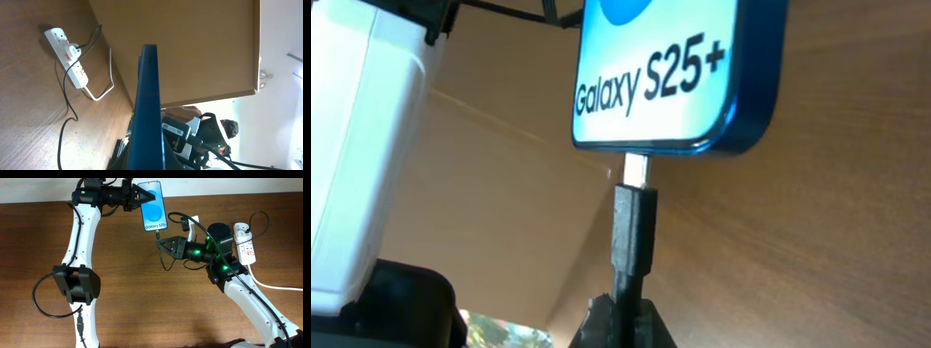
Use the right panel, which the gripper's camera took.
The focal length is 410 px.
| the spot at pixel column 882, row 121 distance from lens (cm) | 39.0 |
| the spot at pixel column 810, row 155 vs the spot at pixel column 662, row 69 farther | spot at pixel column 810, row 155 |
| distance camera to the spot at pixel column 612, row 175 (cm) | 94.0 |
| additional distance the spot at pixel column 870, row 90 beyond the spot at pixel column 340, row 347 (cm) | 17.0 |
